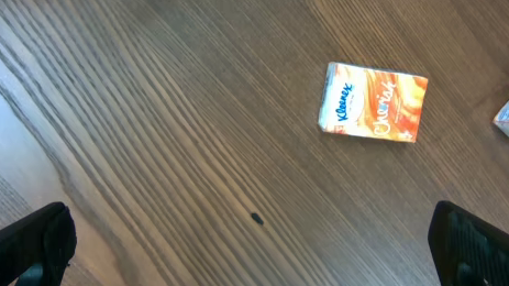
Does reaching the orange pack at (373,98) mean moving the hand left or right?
Right.
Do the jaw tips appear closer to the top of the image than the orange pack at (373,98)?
No.
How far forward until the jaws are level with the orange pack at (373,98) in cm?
16.5 centimetres.
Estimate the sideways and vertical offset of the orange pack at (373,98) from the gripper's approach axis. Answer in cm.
Right by 9.0 centimetres and down by 4.6 centimetres.
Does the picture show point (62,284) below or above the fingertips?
Below.
